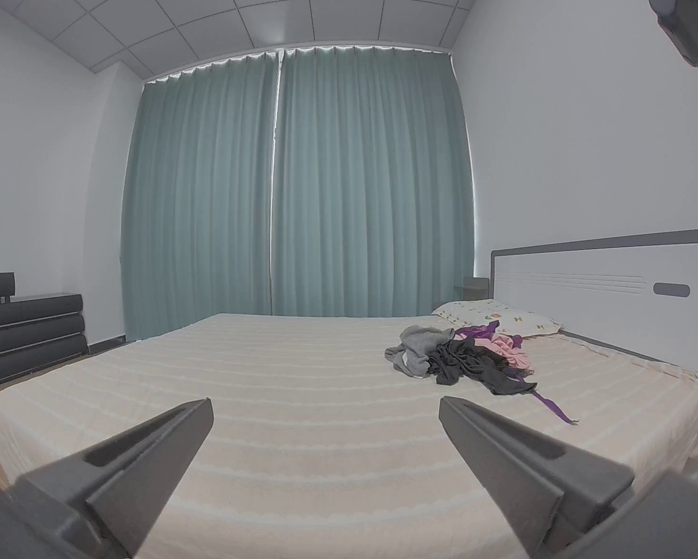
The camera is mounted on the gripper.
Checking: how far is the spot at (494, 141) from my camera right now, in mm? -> 1563 mm.
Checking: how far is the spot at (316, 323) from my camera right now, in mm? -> 1477 mm.
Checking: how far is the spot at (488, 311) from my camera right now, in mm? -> 1239 mm.
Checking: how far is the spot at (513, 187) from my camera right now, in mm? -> 1415 mm.
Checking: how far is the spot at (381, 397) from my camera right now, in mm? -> 579 mm.
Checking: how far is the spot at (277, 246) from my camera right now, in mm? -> 1942 mm.
